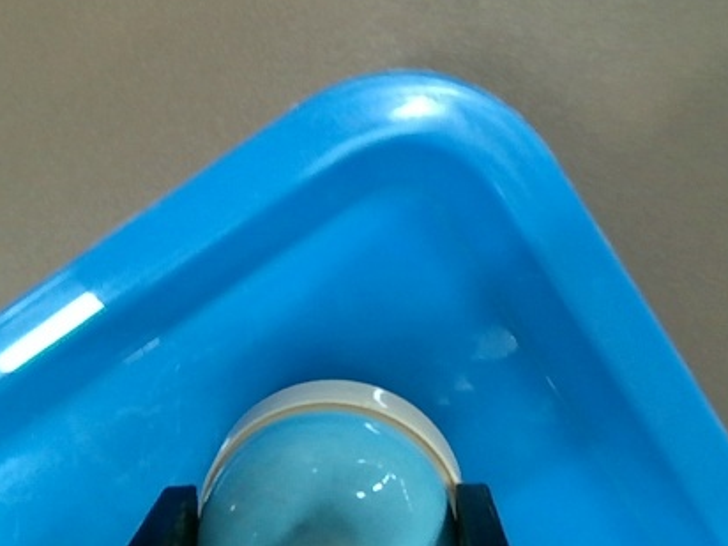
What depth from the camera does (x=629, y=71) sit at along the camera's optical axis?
0.17 m

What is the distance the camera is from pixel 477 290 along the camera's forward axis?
175 millimetres

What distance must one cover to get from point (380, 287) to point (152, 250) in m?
0.06

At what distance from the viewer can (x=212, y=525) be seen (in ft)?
0.46

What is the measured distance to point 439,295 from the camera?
0.576 feet

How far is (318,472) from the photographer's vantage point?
136 mm

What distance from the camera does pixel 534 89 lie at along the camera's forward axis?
172mm

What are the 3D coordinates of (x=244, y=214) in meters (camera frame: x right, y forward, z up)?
(-0.025, 0.142, 0.012)

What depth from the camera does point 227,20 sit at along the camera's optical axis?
17.1 centimetres

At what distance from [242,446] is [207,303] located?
0.04 meters

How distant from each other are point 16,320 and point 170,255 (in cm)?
3.6

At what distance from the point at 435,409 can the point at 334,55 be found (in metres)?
0.09

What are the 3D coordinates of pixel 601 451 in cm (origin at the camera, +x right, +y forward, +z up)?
(6.2, 17.7, -4.6)

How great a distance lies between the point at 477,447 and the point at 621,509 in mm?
43

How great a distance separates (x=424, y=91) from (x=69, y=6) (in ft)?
0.32

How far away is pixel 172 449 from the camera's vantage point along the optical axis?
0.18 meters

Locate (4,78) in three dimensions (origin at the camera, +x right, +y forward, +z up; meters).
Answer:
(-0.092, 0.173, 0.050)

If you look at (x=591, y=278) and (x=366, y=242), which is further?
(x=366, y=242)

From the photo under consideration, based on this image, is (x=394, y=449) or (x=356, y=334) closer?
(x=394, y=449)

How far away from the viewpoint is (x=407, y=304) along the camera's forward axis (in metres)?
0.18

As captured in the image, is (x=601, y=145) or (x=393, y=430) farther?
(x=601, y=145)
